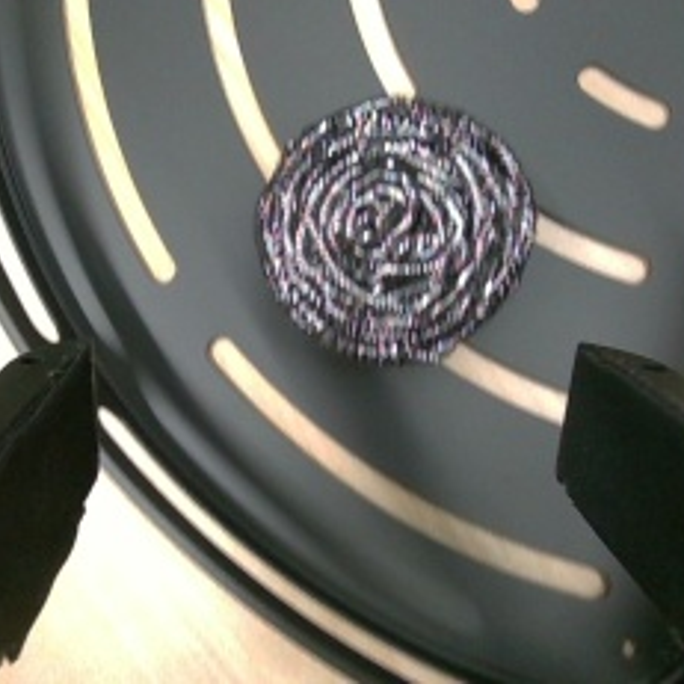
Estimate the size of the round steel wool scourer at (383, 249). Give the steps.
Actual span ≈ 5.5 cm
Opposite edges: (335, 347), (453, 111)
Span in pixels = √((453 − 335)² + (347 − 111)²) = 264 px
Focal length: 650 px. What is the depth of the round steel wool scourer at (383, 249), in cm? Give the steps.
Depth = focal length × actual span / span in pixels = 650 × 5.5 / 264 = 13.5 cm
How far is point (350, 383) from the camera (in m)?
0.17
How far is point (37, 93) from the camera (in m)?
0.18
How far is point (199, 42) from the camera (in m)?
0.18
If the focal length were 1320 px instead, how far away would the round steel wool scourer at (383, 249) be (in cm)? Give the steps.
Depth = focal length × actual span / span in pixels = 1320 × 5.5 / 264 = 27.5 cm
